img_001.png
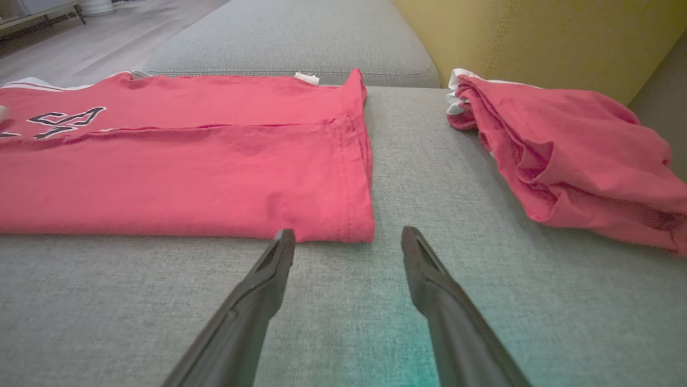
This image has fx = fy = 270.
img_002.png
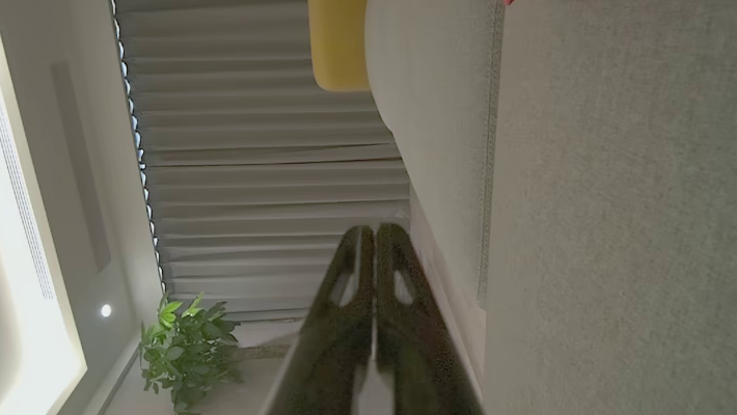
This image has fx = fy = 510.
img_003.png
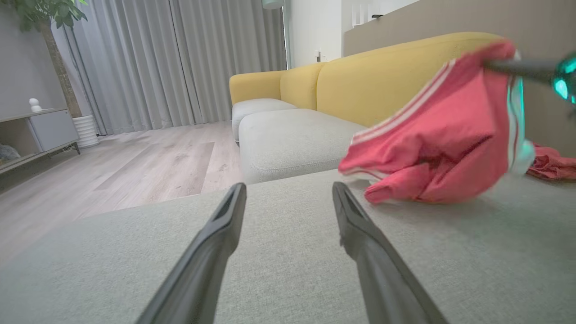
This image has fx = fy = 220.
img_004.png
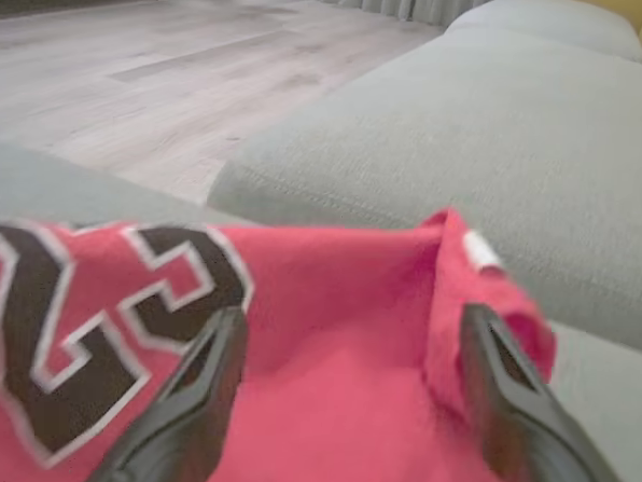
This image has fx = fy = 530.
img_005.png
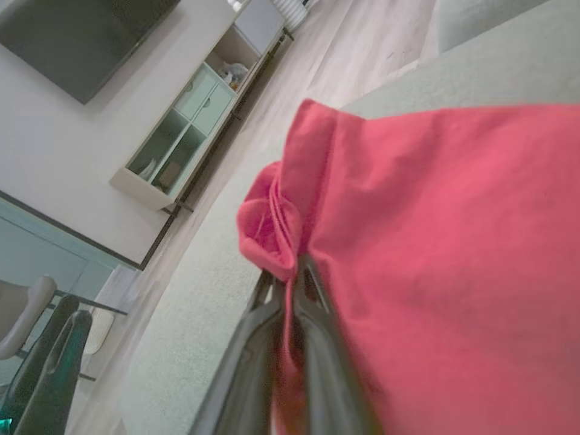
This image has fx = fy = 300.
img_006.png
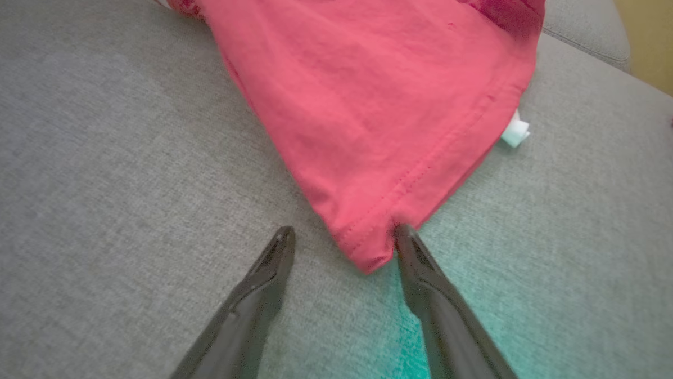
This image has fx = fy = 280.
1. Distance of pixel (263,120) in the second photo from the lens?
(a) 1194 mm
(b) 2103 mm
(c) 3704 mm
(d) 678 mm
(c)
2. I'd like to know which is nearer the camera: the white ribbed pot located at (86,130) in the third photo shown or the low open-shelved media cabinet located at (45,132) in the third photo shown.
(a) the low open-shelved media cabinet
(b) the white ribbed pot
(a)
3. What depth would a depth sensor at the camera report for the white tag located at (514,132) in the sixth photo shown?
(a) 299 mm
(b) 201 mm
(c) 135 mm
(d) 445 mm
(c)
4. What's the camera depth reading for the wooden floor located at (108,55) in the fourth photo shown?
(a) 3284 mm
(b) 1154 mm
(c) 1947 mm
(c)
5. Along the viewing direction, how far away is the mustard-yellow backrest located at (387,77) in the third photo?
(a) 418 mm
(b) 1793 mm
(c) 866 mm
(c)
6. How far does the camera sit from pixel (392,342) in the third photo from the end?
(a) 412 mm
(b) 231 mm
(b)
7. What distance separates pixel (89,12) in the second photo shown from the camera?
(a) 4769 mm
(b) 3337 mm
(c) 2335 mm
(b)
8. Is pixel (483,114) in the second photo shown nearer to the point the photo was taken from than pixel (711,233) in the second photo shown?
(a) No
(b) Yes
(a)
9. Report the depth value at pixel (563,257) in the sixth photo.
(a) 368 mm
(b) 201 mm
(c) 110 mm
(c)
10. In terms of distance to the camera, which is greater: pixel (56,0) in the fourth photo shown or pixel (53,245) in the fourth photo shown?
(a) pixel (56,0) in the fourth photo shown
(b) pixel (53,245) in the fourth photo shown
(a)
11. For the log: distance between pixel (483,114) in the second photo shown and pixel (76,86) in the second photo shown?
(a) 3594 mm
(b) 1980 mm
(a)
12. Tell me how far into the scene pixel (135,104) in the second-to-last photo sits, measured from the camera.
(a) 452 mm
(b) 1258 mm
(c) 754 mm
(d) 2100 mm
(d)
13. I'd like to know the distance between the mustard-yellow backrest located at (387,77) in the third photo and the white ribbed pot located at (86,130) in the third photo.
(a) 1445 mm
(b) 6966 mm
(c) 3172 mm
(c)
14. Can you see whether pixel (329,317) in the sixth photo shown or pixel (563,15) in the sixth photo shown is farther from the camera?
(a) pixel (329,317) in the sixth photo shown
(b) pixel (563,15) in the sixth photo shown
(b)
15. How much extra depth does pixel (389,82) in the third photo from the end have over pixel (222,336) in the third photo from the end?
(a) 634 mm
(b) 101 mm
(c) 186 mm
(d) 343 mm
(a)
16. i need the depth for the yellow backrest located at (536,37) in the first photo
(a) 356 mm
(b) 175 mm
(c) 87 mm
(a)
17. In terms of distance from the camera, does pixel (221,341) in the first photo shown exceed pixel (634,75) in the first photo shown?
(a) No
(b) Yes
(a)
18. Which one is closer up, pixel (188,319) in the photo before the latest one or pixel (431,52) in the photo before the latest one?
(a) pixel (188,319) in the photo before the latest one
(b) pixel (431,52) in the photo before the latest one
(a)
